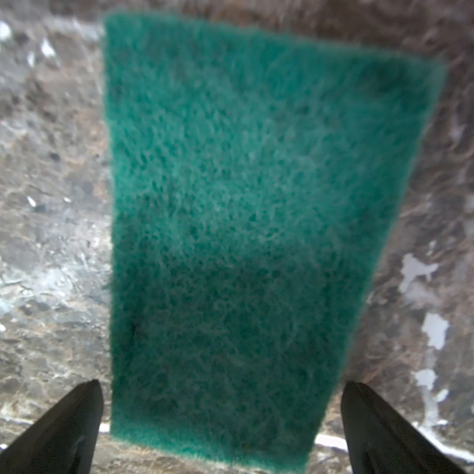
Input: how far left-right is the green sponge at column 247, row 277 relative to the hand
Reply in plain English.
Output: Lining my fingers up with the green sponge at column 247, row 277 takes a sideways move of 0.7 centimeters to the right.
Input: To get the green sponge at column 247, row 277 straight ahead of the gripper, up or down in its camera view? Reply in plain English.
Output: For the jaws to point directly at the green sponge at column 247, row 277, the camera frame direction is up.
